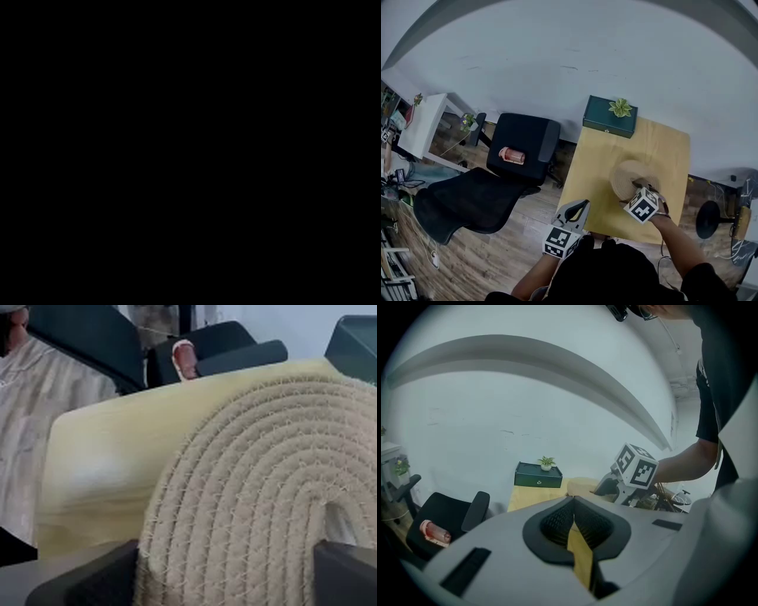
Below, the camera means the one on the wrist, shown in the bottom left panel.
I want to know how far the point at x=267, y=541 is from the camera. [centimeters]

8.5 centimeters.

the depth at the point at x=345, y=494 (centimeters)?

8.5 centimeters.

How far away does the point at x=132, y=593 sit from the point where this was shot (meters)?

0.083 meters.

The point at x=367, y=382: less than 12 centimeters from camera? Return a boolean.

False

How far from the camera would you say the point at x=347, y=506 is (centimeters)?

8.4 centimeters.

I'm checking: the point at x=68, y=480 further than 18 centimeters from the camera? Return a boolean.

True

